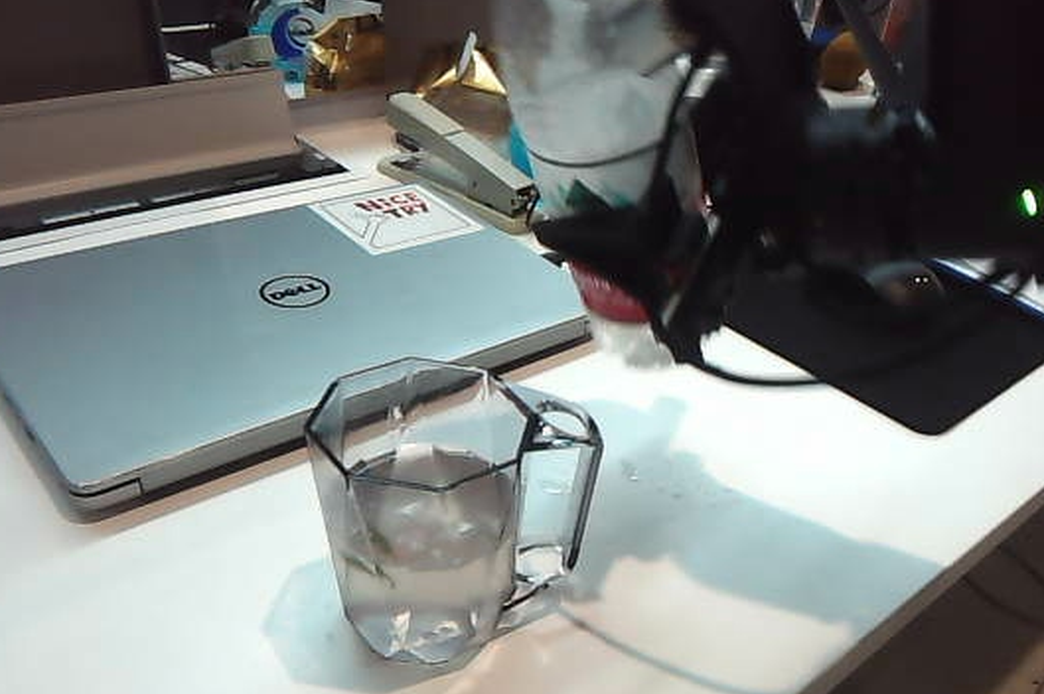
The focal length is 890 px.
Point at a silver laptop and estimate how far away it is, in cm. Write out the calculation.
Pixel: (241, 316)
Endpoints: (9, 404), (493, 228)
Size in pixels = √((493 - 9)² + (404 - 228)²) = 515 px
Real size ≈ 31.9 cm
Distance = focal length × real size / size in pixels = 890 × 31.9 / 515 = 55.1 cm
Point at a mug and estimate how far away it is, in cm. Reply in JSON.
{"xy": [441, 507], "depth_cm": 30.1}
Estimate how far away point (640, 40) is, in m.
0.307
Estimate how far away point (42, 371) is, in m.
0.450
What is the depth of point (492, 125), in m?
0.739
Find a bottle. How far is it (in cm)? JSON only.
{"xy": [585, 91], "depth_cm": 32.2}
